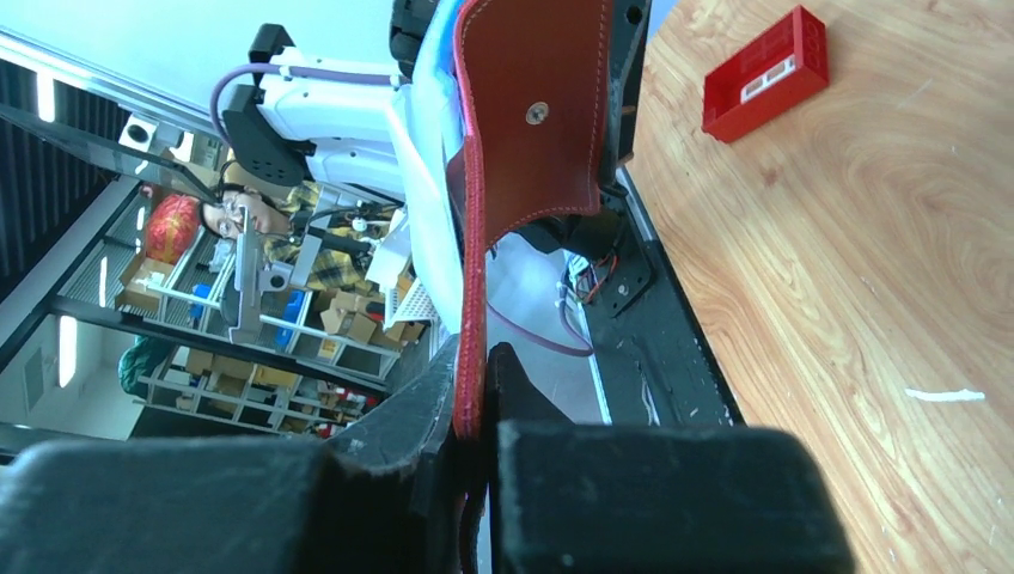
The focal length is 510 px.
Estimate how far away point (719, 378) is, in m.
0.397
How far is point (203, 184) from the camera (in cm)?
81.0
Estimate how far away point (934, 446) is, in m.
0.260
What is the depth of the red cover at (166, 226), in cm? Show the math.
Actual span: about 37.4 cm
Endpoints: (150, 221), (195, 236)
Span in pixels = sqrt((195 - 150)^2 + (236 - 221)^2) = 47 px
Distance from the camera = focal length * actual span / span in pixels = 510 * 37.4 / 47 = 405.8 cm
